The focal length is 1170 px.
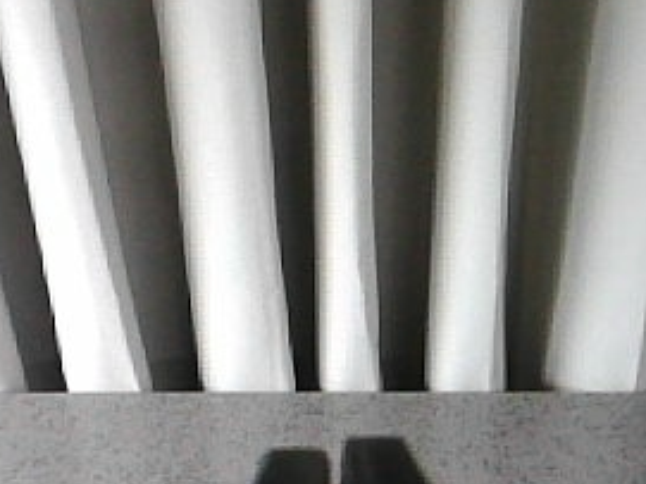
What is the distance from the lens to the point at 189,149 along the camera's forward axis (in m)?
0.666

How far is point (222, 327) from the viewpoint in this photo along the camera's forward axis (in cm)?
74.1

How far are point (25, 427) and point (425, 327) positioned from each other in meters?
0.261

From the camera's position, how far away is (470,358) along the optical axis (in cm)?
74.2

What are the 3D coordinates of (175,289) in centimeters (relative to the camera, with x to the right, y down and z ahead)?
(-9.6, 3.1, 76.2)

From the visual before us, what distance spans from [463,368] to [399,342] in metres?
0.045

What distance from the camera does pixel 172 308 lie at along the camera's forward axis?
767 millimetres

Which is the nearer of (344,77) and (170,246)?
(344,77)

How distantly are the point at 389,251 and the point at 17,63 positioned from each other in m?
0.243

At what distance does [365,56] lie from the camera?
618 millimetres

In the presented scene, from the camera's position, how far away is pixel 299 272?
2.399 ft

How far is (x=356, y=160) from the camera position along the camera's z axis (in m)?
0.655

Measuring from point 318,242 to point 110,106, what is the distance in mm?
145

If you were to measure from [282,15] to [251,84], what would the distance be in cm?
4.1

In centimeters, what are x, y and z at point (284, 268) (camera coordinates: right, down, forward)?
(-2.4, 1.6, 72.4)

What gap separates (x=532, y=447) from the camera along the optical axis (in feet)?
2.353

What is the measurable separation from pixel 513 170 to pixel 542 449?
0.175 metres

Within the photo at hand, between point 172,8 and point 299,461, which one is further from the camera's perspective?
point 172,8

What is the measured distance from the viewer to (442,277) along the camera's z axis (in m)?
0.712

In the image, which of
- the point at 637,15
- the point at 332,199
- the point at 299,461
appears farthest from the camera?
the point at 332,199

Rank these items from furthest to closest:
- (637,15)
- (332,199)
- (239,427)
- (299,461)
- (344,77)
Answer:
(239,427), (332,199), (344,77), (637,15), (299,461)

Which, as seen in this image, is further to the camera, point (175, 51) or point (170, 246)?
point (170, 246)

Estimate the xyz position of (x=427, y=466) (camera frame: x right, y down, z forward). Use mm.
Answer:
(64, 136, 708)
